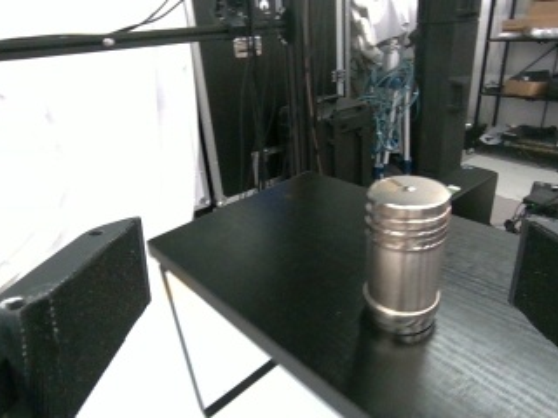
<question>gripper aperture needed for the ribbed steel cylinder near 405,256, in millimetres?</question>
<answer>38 millimetres</answer>
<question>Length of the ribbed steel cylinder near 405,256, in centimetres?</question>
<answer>9.0 centimetres</answer>
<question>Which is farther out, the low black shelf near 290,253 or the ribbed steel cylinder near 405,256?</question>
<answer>the low black shelf</answer>
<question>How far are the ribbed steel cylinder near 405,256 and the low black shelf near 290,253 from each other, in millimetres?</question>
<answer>117 millimetres</answer>
